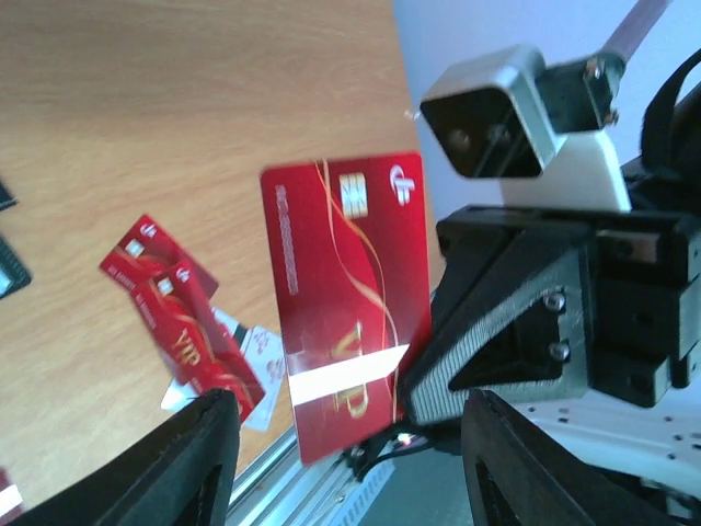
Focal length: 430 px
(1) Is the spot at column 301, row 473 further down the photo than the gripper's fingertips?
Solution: Yes.
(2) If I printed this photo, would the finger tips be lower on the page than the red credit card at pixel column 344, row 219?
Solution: Yes.
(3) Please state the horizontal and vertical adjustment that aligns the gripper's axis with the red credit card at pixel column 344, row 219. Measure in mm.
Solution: 2 mm to the left and 31 mm up in the gripper's own frame.
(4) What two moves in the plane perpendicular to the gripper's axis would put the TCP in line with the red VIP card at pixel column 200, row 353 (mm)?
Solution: The alignment correction needed for the red VIP card at pixel column 200, row 353 in the gripper frame is 122 mm to the left and 147 mm down.
